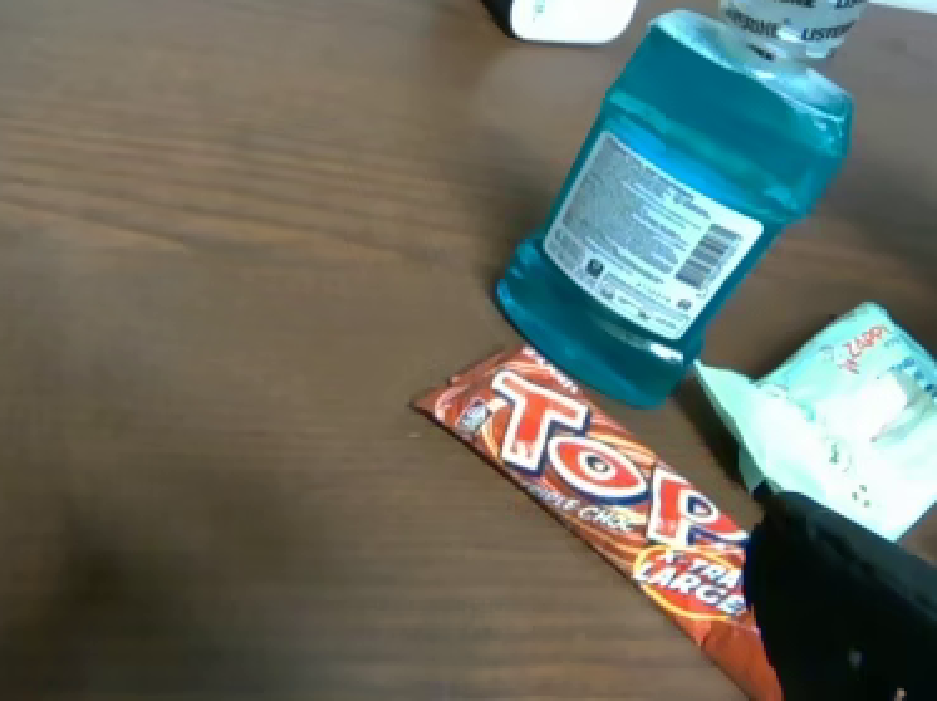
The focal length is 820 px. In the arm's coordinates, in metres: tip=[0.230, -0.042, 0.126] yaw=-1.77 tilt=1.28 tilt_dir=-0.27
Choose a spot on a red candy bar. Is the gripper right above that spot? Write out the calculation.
Red candy bar: pixel (508, 408)
Spot straight below the gripper: below the picture
Offset right in the picture ~ 0.083 m
Offset up in the picture ~ 0.117 m
Picture right, in the arm's axes = (cos(yaw), sin(yaw)) = (cos(-1.77), sin(-1.77)) = (-0.198, -0.980)
Picture up, in the arm's axes = (-sin(yaw), cos(yaw)) = (0.980, -0.198)
Move = offset right * picture right + offset up * picture up = 0.083 * (-0.198, -0.980) + 0.117 * (0.980, -0.198) = (0.098, -0.105) m
Goal = tip + move = (0.230, -0.042) + (0.098, -0.105) = (0.328, -0.147) m
Length of the move = sqrt(0.098**2 + (-0.105)**2) = 0.144 m
Lined up (within 0.02 m)? 0.144 >= 0.02, so no
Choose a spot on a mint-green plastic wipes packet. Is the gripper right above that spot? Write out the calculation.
Mint-green plastic wipes packet: pixel (860, 425)
Spot straight below the gripper: below the picture
Offset right in the picture ~ 0.214 m
Offset up in the picture ~ 0.123 m
Picture right, in the arm's axes = (cos(yaw), sin(yaw)) = (cos(-1.77), sin(-1.77)) = (-0.198, -0.980)
Picture up, in the arm's axes = (-sin(yaw), cos(yaw)) = (0.980, -0.198)
Move = offset right * picture right + offset up * picture up = 0.214 * (-0.198, -0.980) + 0.123 * (0.980, -0.198) = (0.078, -0.234) m
Goal = tip + move = (0.230, -0.042) + (0.078, -0.234) = (0.308, -0.276) m
Length of the move = sqrt(0.078**2 + (-0.234)**2) = 0.247 m
Lined up (within 0.02 m)? 0.247 >= 0.02, so no
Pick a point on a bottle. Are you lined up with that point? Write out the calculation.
Bottle: pixel (714, 146)
Spot straight below the gripper: below the picture
Offset right in the picture ~ 0.117 m
Offset up in the picture ~ 0.151 m
Picture right, in the arm's axes = (cos(yaw), sin(yaw)) = (cos(-1.77), sin(-1.77)) = (-0.198, -0.980)
Picture up, in the arm's axes = (-sin(yaw), cos(yaw)) = (0.980, -0.198)
Move = offset right * picture right + offset up * picture up = 0.117 * (-0.198, -0.980) + 0.151 * (0.980, -0.198) = (0.125, -0.145) m
Goal = tip + move = (0.230, -0.042) + (0.125, -0.145) = (0.355, -0.187) m
Length of the move = sqrt(0.125**2 + (-0.145)**2) = 0.191 m
Lined up (within 0.02 m)? 0.191 >= 0.02, so no
